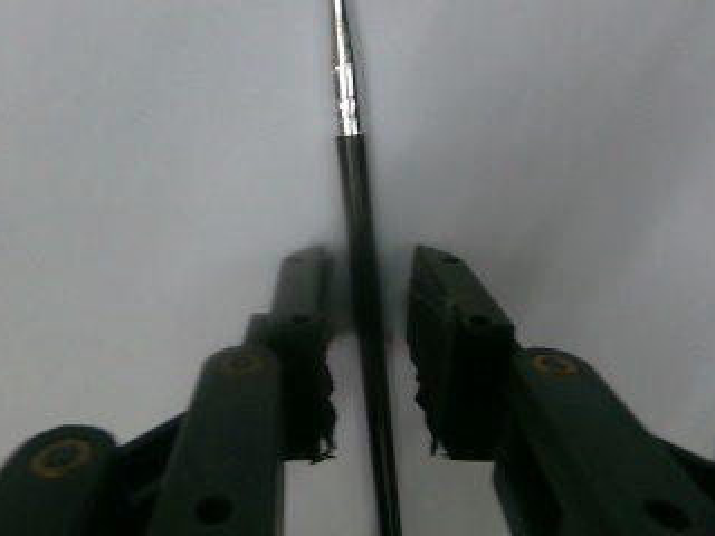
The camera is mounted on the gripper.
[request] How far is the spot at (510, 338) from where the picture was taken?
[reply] 0.070 metres
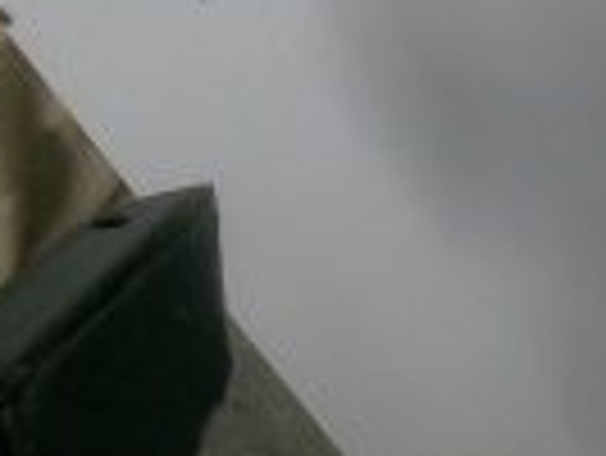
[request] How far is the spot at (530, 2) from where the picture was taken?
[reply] 0.118 metres
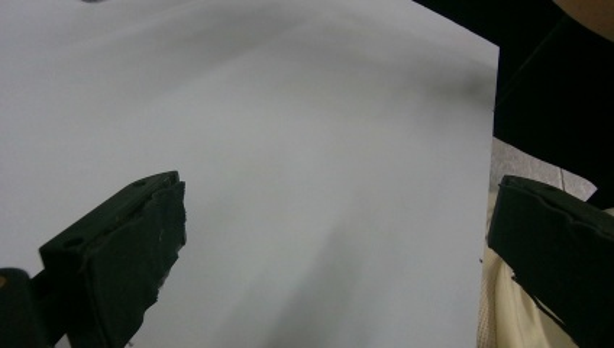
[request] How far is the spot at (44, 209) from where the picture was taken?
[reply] 0.139 metres
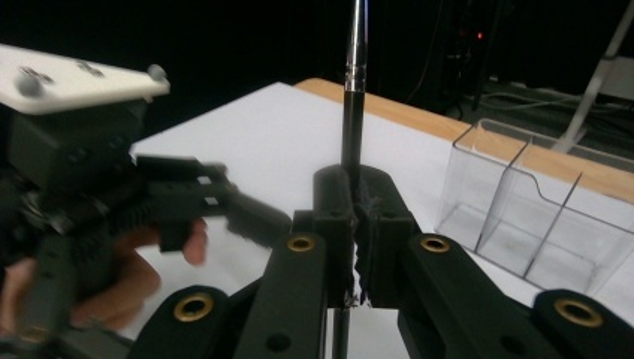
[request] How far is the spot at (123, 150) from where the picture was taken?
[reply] 0.162 metres
